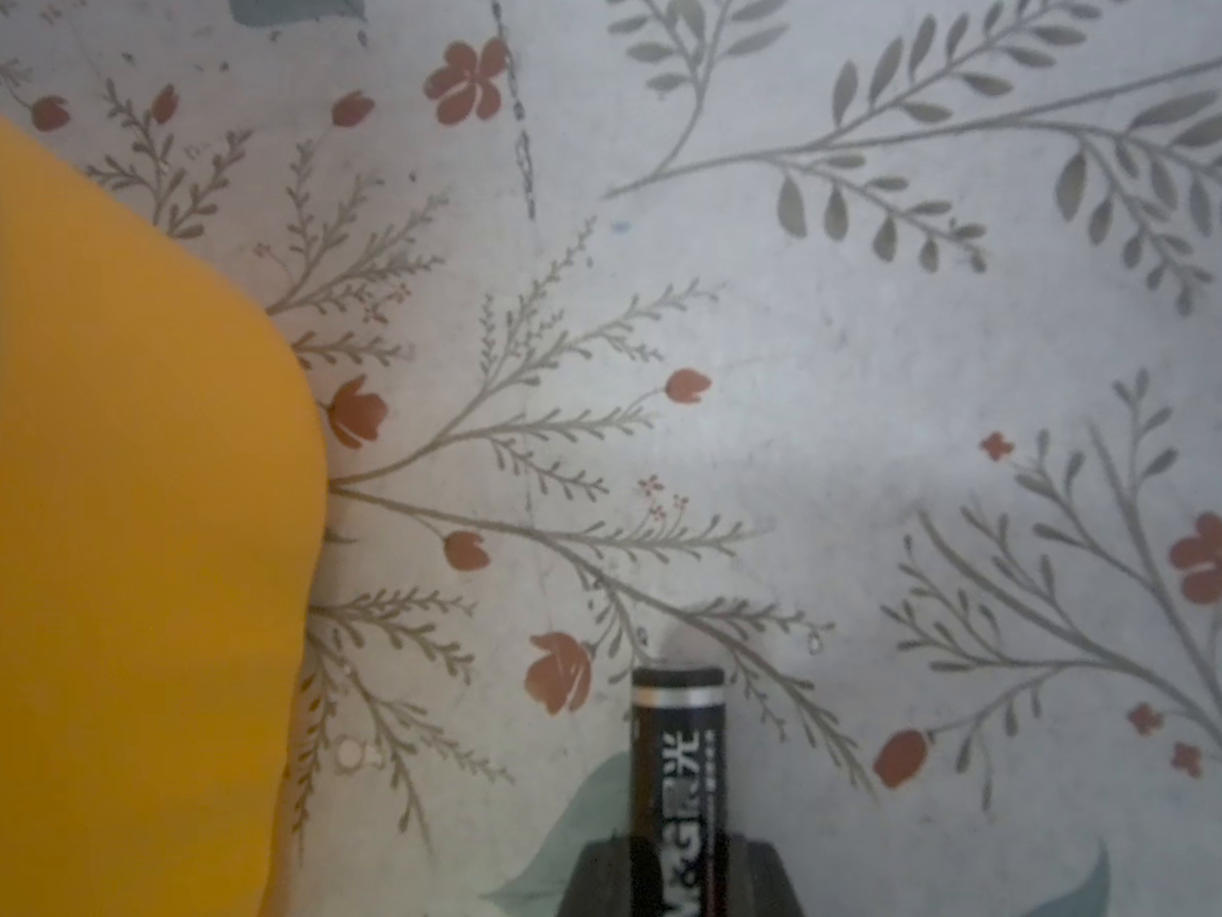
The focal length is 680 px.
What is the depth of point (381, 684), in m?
0.112
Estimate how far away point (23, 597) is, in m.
0.061
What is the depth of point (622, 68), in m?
0.121
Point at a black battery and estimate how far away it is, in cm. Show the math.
Location: (675, 695)
Edges: (633, 873), (725, 874)
Size in the image = sqrt((725 - 633)^2 + (874 - 873)^2) = 92 px
Real size: about 1.2 cm
Distance from the camera = focal length * real size / size in the image = 680 * 1.2 / 92 = 8.9 cm
